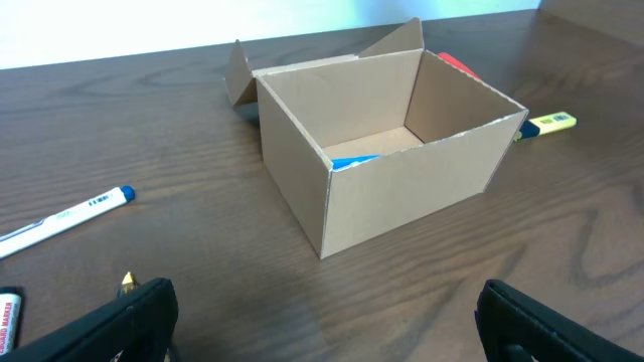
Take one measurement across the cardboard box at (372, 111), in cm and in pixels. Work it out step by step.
Physical size ≈ 21.1 cm
Edge pixels: (264, 157), (465, 73)
Apparent size = √((465 - 264)² + (157 - 73)²) = 218 px
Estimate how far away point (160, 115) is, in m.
0.401
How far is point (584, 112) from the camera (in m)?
0.479
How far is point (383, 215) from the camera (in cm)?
27.7
